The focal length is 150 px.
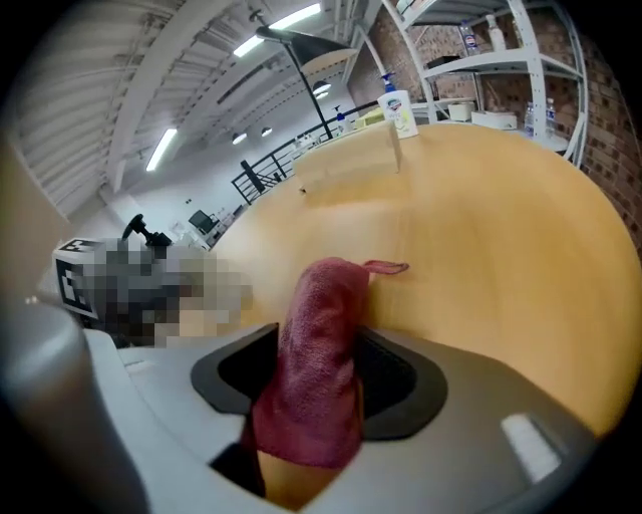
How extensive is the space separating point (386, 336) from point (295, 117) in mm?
5786

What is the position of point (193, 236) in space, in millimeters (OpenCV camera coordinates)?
(-3122, -373, 3129)

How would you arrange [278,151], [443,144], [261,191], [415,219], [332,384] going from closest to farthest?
1. [332,384]
2. [415,219]
3. [443,144]
4. [278,151]
5. [261,191]

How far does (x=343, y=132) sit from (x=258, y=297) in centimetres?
59.0

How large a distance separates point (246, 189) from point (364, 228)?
4.64 metres

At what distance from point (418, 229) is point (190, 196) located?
198.18 inches

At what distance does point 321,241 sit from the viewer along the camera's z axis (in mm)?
201

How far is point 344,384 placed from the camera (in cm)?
6.9

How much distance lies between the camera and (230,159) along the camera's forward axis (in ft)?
14.18

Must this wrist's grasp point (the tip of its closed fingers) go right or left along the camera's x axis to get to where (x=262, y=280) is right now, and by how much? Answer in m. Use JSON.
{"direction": "left", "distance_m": 0.074}

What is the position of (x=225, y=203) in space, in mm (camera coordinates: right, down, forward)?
(-2883, -1488, 4135)

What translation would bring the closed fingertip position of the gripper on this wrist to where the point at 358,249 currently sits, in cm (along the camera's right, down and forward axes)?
(5.0, -5.5, 5.4)

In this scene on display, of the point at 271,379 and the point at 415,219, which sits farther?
the point at 415,219

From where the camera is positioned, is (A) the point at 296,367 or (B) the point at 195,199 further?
(B) the point at 195,199

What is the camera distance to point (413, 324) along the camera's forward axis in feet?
0.29

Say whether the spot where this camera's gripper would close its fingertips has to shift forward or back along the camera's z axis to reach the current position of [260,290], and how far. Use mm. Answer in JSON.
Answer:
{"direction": "forward", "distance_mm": 87}

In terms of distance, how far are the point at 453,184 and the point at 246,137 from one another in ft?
20.88

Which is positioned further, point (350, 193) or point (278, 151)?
point (278, 151)

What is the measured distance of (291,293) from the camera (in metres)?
0.16

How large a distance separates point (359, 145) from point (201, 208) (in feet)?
15.78

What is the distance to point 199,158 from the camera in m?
3.49

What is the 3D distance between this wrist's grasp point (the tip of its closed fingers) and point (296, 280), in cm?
7.2

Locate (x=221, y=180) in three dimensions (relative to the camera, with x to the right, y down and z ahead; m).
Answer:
(-3.097, -2.269, 4.075)

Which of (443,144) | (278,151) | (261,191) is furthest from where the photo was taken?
(261,191)

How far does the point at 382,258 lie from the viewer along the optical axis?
137mm

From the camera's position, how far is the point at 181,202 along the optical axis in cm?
306.7

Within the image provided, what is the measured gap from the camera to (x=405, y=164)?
9.45 inches
